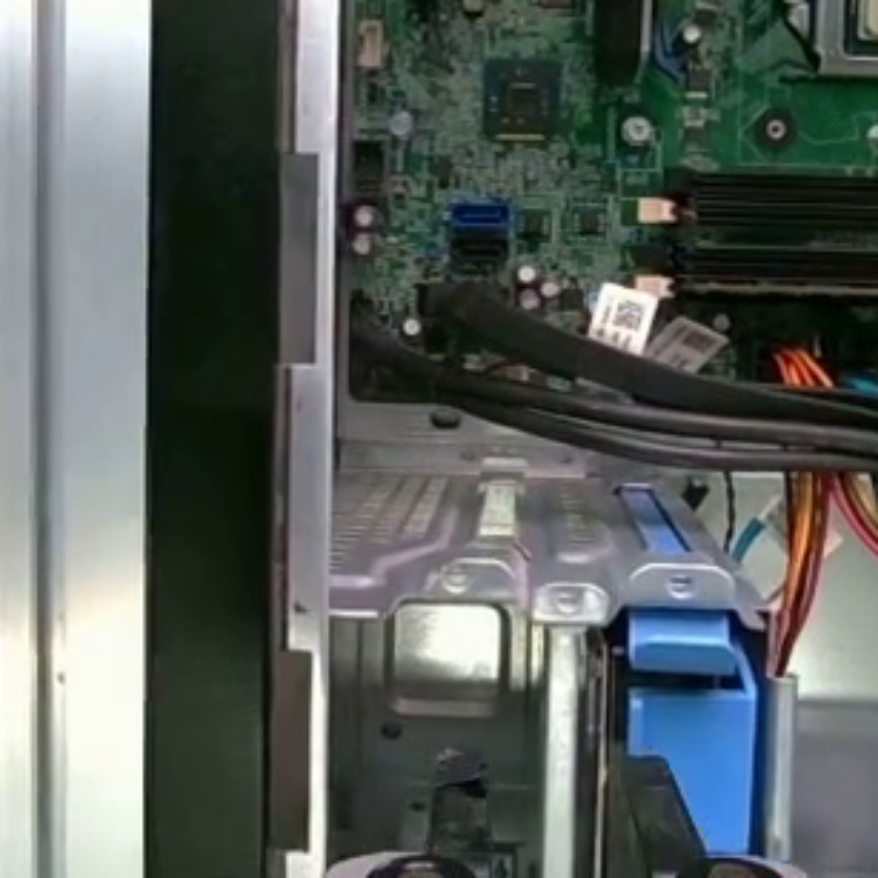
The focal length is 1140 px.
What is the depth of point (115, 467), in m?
0.346
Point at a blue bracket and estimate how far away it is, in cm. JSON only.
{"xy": [693, 690], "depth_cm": 18.6}
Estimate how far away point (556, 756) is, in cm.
18.8
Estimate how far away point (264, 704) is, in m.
0.170
